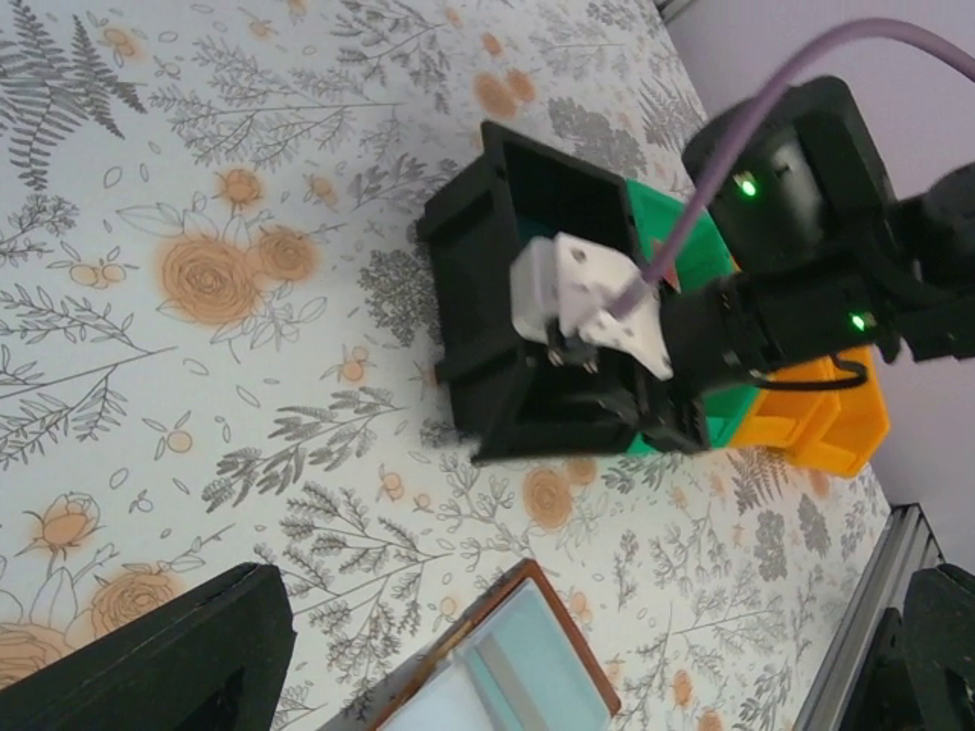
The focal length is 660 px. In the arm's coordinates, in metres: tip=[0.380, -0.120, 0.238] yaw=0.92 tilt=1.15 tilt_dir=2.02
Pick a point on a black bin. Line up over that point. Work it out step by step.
Black bin: pixel (540, 198)
Where the gripper would land: (156, 678)
Offset right in the picture: about 0.123 m
Offset up in the picture: about 0.275 m
Picture right, in the arm's axes = (cos(yaw), sin(yaw)) = (cos(0.92), sin(0.92)) = (0.606, 0.796)
Picture up, in the arm's axes = (-sin(yaw), cos(yaw)) = (-0.796, 0.606)
Move = offset right * picture right + offset up * picture up = 0.123 * (0.606, 0.796) + 0.275 * (-0.796, 0.606) = (-0.144, 0.265) m
Target = tip + move = (0.380, -0.120) + (-0.144, 0.265) = (0.236, 0.145) m
Length of the move = sqrt((-0.144)^2 + 0.265^2) = 0.302 m
Lined up before moving (within 0.02 m)? 0.302 >= 0.02, so no
